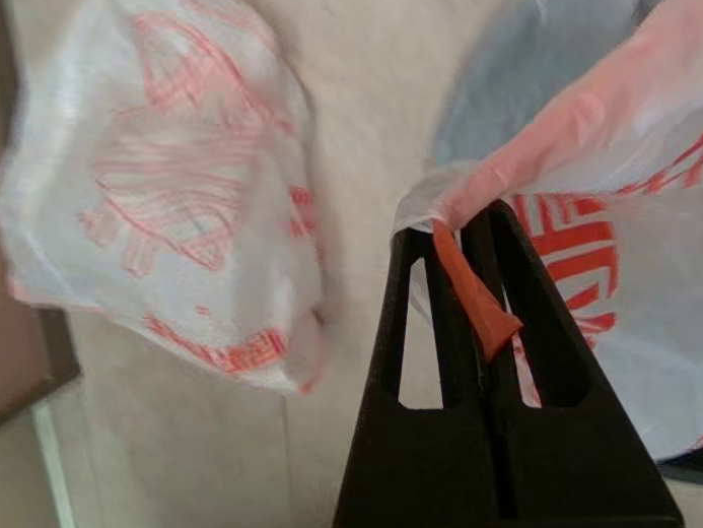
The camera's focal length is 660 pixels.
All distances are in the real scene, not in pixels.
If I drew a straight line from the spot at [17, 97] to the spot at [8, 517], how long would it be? 21.0in
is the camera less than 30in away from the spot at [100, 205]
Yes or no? yes
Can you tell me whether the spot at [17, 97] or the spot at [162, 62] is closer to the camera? the spot at [162, 62]
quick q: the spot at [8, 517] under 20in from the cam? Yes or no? no
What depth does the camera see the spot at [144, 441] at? 33.6in
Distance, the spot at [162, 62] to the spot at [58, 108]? 3.7in
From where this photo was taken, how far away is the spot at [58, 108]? 21.7in
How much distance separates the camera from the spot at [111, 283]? 20.5in
